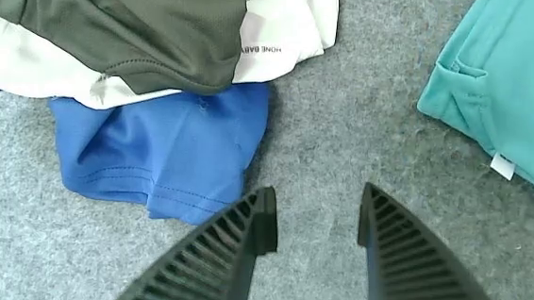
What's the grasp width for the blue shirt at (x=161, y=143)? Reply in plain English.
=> My estimate is 7.1cm.
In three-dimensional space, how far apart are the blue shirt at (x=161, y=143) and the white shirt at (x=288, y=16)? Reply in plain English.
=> Roughly 11.1cm in a straight line.
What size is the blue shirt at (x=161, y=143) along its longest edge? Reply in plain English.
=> Around 12.1cm long.
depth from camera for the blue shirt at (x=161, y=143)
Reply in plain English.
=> It's roughly 25.3cm from the lens.
